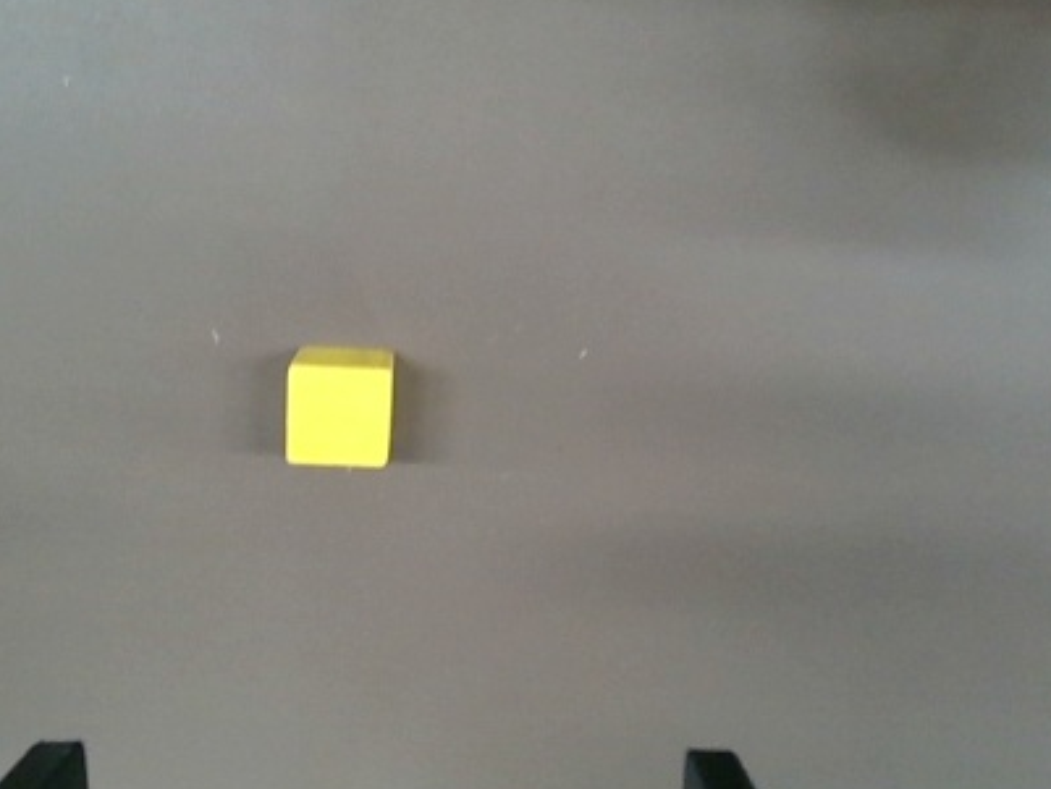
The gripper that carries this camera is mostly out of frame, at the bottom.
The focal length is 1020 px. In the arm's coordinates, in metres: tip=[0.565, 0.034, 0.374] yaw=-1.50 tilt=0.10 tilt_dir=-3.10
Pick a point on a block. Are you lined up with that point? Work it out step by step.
Block: at (339, 410)
Spot straight below the gripper: (436, 366)
Gap right in the image ≈ -0.045 m
Gap up in the image ≈ -0.011 m
Image right, in the arm's axes = (cos(yaw), sin(yaw)) = (cos(-1.50), sin(-1.50)) = (0.071, -0.997)
Image up, in the arm's axes = (-sin(yaw), cos(yaw)) = (0.997, 0.071)
Move = gap right × image right + gap up × image up = -0.045 × (0.071, -0.997) + (-0.011) × (0.997, 0.071) = (-0.014, 0.044) m
New position = tip + move = (0.565, 0.034) + (-0.014, 0.044) = (0.551, 0.078) m
Distance to move = √((-0.014)² + 0.044²) = 0.046 m
Lined up (within 0.02 m)? 0.046 ≥ 0.02, so no
